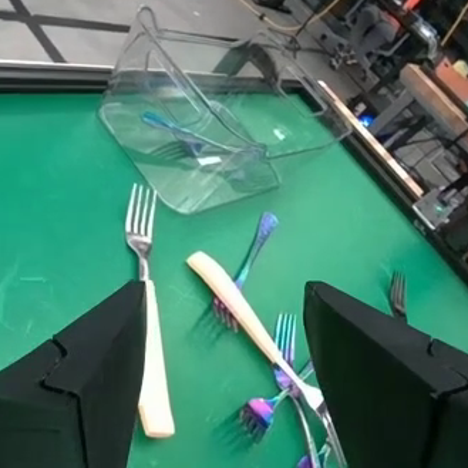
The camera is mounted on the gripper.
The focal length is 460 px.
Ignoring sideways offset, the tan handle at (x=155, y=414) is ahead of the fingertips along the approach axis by 12 cm.
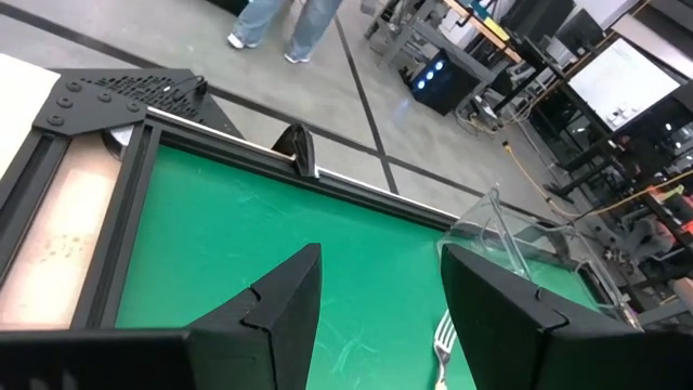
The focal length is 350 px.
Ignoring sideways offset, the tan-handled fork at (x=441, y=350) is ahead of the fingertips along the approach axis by 19 cm.
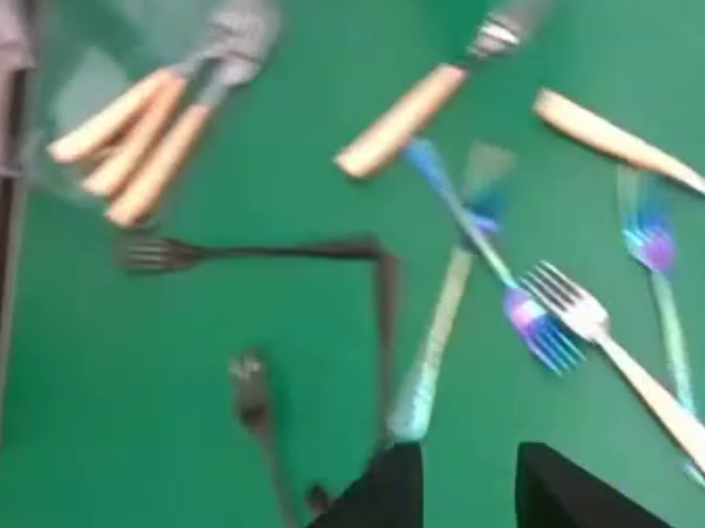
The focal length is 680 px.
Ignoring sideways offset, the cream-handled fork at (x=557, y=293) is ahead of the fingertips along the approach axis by 35 cm.
